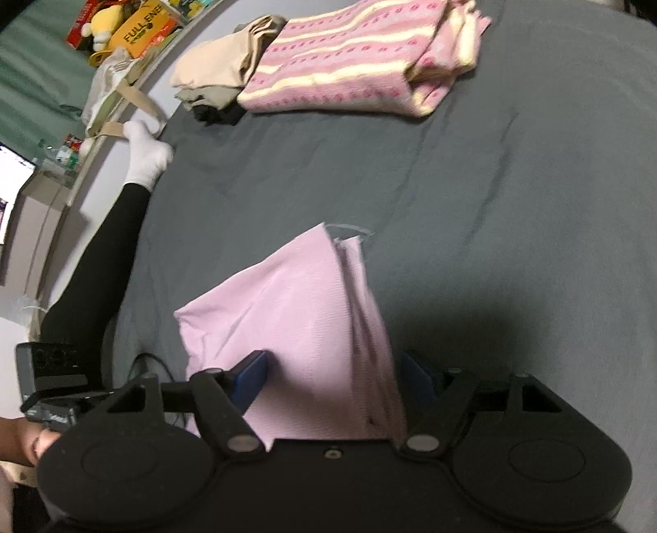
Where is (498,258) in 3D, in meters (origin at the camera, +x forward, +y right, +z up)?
(0.149, 0.090, 0.013)

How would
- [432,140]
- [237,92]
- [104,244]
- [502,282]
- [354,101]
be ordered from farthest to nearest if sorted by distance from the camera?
1. [104,244]
2. [237,92]
3. [354,101]
4. [432,140]
5. [502,282]

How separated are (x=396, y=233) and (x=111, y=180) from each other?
79.8 cm

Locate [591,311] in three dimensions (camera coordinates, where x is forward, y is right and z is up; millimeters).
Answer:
(112, 130, -15)

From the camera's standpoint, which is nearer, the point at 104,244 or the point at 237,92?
the point at 237,92

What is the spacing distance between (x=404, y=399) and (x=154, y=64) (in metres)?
0.913

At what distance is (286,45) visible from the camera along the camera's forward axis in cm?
30.6

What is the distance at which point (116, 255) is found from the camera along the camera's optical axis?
44.5 cm

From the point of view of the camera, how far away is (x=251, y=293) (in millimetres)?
184

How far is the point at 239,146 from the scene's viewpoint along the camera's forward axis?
1.170 feet

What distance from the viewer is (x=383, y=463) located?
0.176 feet

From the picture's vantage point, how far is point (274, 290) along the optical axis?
0.555 ft

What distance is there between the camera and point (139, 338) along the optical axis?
0.360 meters

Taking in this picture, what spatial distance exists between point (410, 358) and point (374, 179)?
0.464 ft

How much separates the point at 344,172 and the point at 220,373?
18.8 cm

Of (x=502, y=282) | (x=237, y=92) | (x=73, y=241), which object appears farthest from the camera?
(x=73, y=241)

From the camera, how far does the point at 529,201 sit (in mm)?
145

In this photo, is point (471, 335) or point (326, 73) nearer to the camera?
point (471, 335)

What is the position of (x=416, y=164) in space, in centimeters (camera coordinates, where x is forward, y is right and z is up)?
(19.9, 5.8, 8.3)

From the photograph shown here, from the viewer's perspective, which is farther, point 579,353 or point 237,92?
point 237,92

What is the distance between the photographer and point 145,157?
1.745 ft

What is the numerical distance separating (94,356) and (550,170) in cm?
64.2

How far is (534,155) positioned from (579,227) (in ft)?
0.185
